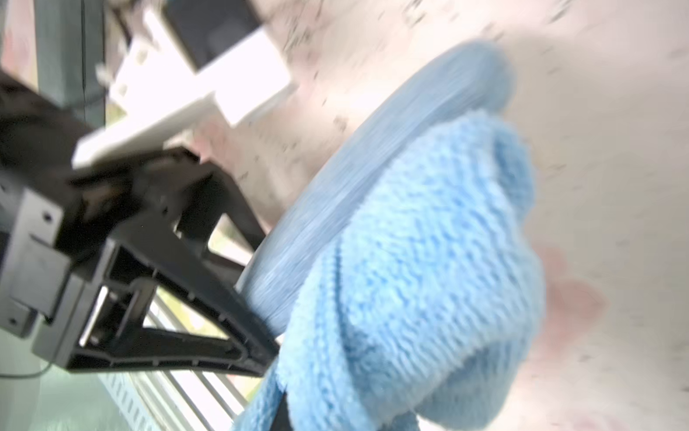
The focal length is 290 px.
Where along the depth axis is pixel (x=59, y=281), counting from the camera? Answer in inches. roughly 3.5 inches
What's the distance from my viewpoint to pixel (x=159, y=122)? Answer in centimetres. roughly 11.0 centimetres
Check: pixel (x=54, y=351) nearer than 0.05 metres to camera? no
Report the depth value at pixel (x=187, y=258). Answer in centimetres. roughly 10.9 centimetres
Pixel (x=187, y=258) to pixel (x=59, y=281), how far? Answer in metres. roughly 0.040 metres
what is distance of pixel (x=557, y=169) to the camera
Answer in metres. roughly 0.145 metres
